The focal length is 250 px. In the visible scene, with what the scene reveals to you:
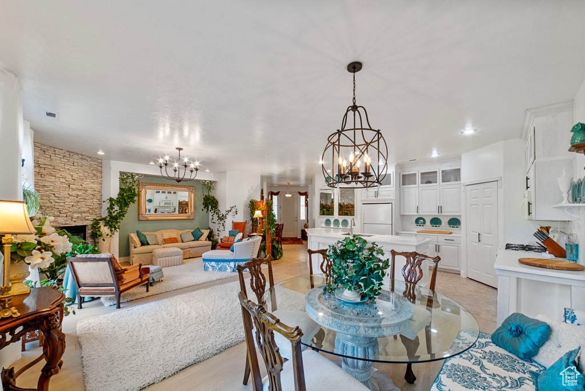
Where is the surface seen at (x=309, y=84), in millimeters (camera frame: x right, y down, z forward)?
(153, -1009, 2279)

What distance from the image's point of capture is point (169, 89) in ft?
7.86

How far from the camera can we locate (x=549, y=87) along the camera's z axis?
2332mm

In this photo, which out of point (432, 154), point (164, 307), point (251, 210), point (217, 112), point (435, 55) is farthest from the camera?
point (251, 210)

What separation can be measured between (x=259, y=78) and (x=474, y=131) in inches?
131

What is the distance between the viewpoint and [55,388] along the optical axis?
2.01 meters

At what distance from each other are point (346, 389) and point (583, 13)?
2.51 m

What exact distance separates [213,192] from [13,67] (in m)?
6.38

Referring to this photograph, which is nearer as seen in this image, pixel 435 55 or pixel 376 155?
pixel 435 55

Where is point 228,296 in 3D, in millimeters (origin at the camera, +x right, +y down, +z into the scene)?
(-1039, 1635, 4047)

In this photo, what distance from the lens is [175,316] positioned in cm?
330

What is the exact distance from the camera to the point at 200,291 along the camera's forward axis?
169 inches

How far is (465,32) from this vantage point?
1.58 m

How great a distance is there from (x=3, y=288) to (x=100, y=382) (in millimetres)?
1127

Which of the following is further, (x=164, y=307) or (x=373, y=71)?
(x=164, y=307)

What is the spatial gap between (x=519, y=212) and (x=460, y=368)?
12.1 ft

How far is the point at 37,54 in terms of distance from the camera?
6.07 feet

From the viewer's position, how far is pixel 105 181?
20.3 ft

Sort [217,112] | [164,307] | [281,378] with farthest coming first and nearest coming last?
[164,307] → [217,112] → [281,378]

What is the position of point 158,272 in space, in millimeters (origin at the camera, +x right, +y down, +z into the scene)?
(-2492, 1435, 4656)

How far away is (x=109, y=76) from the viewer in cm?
217

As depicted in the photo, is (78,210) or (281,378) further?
(78,210)

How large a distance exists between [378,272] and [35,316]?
7.08 ft
